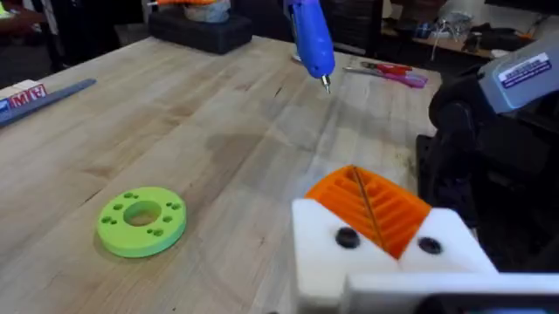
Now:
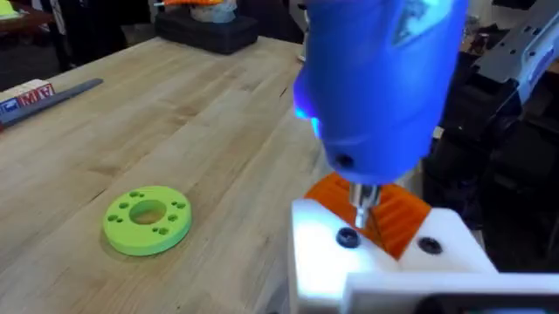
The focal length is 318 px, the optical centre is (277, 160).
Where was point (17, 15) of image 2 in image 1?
[8, 15]
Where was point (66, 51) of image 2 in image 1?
[59, 51]
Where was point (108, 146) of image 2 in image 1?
[102, 147]
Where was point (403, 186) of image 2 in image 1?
[399, 184]
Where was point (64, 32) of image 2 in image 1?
[56, 32]
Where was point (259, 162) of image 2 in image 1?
[255, 162]
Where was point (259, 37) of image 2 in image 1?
[254, 37]
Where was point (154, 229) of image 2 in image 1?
[148, 231]
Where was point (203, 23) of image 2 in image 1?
[196, 23]
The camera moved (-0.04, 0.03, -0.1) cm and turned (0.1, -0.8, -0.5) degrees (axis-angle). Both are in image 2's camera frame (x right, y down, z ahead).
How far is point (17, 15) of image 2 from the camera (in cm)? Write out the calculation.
In image 1: (8, 15)
Lens distortion: small
Corrected for the turn = (8, 15) rotated by (-0.1, 0.8, 0.5) degrees = (17, 15)
Disparity in x = 17 - 17 = 0 px, too small to triangulate
Estimated depth ~ 122.3 cm
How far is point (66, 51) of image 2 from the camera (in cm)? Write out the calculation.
In image 1: (59, 51)
Lens distortion: small
Corrected for the turn = (59, 51) rotated by (-0.1, 0.8, 0.5) degrees = (67, 51)
Disparity in x = 67 - 66 = 1 px, too small to triangulate
Estimated depth ~ 242.7 cm
